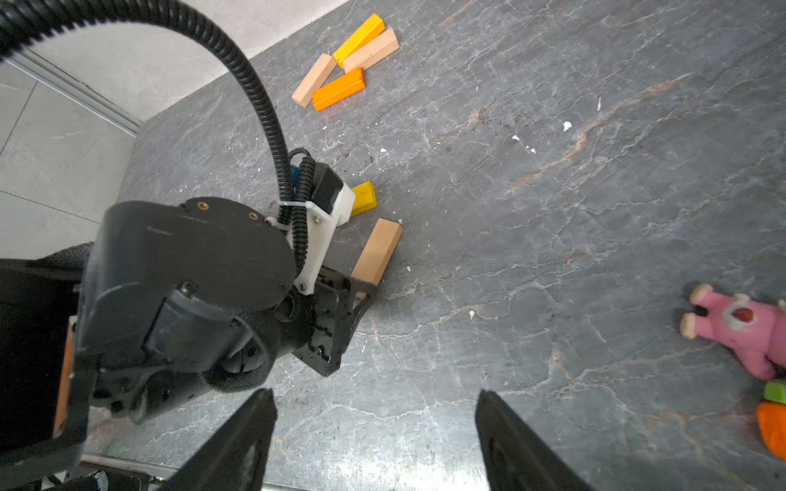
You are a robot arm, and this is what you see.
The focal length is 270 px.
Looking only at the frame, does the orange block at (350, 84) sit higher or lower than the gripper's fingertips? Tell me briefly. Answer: In the frame, the orange block at (350, 84) appears higher than the gripper's fingertips.
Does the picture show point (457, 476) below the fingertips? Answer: Yes.
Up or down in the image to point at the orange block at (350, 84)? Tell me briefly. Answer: Up.
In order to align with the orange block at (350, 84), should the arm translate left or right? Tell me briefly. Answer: Left, as far as I can tell.
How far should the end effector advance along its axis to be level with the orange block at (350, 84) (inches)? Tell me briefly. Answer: About 16.3 inches, forward only.
